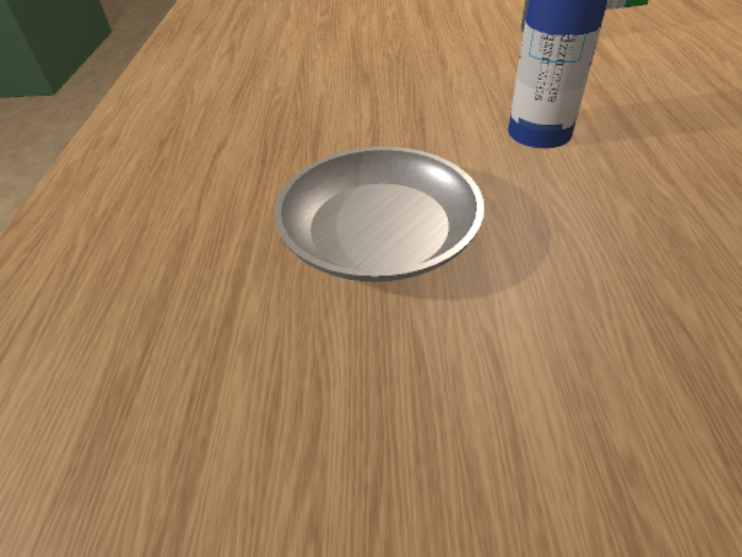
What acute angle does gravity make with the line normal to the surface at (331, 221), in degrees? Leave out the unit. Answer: 0
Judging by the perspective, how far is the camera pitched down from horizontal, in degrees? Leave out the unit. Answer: 45
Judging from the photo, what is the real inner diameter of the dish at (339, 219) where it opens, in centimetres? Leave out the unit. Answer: 12
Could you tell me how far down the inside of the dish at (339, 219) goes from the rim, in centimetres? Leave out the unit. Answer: 2
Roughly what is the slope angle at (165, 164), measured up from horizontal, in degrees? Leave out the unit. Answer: 0
